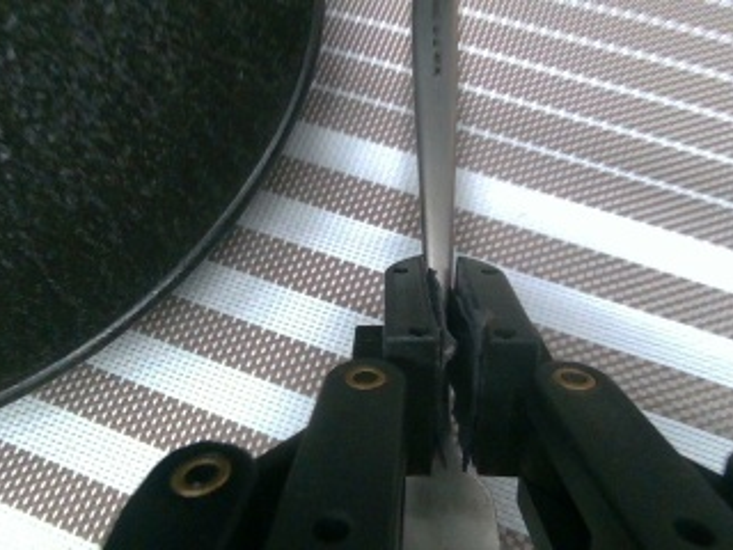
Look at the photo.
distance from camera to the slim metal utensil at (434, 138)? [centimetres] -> 10.2 cm.
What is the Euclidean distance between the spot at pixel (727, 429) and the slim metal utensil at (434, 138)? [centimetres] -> 9.2 cm.
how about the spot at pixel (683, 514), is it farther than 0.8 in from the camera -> Yes.
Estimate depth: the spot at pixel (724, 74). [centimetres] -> 13.2 cm.
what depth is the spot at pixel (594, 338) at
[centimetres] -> 11.5 cm.
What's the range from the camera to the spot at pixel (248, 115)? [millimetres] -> 116 mm.
